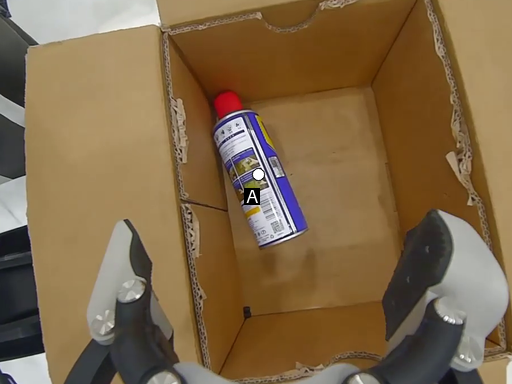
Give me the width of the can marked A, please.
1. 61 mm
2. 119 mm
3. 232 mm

1.

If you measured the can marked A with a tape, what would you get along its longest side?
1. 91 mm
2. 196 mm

2.

